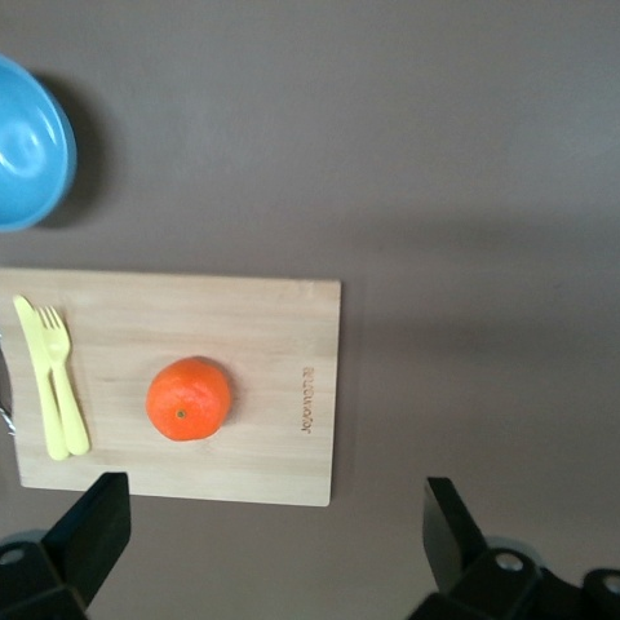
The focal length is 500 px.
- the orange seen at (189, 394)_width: 7.4 centimeters
